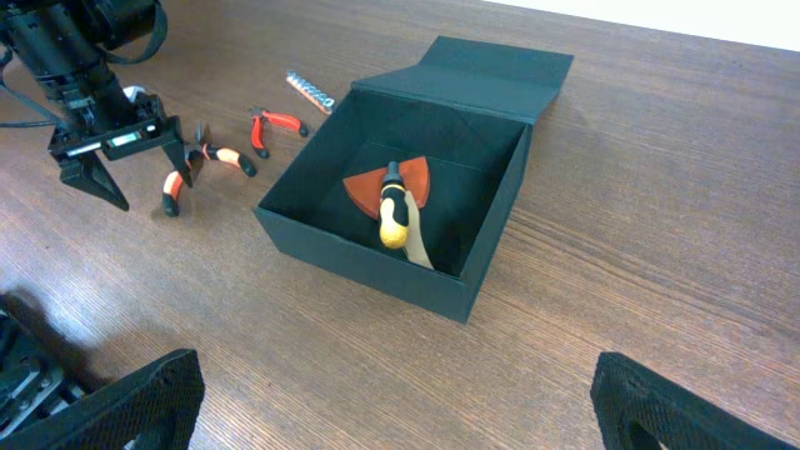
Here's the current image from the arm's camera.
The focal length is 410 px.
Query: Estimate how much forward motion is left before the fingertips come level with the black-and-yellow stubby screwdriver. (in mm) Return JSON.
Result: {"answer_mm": 298}
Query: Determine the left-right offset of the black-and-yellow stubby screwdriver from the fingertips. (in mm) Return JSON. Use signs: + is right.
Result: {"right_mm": -5}
